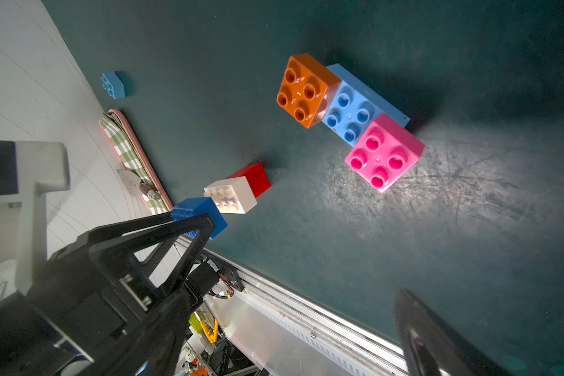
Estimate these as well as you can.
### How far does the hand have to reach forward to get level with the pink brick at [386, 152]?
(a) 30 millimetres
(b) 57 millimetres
b

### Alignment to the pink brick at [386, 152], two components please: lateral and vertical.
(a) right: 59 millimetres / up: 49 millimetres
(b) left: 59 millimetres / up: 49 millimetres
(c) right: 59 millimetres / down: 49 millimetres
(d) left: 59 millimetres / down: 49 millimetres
a

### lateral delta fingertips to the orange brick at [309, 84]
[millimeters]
Right: 15 millimetres

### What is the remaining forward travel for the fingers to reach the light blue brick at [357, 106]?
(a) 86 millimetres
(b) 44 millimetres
a

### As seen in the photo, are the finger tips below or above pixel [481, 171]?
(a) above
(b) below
b

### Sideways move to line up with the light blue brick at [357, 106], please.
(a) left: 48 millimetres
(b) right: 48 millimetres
b

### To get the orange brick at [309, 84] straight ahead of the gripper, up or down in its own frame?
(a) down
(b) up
b

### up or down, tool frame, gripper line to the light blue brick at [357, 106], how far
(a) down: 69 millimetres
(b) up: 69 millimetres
b

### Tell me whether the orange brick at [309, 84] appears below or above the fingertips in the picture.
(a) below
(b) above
b

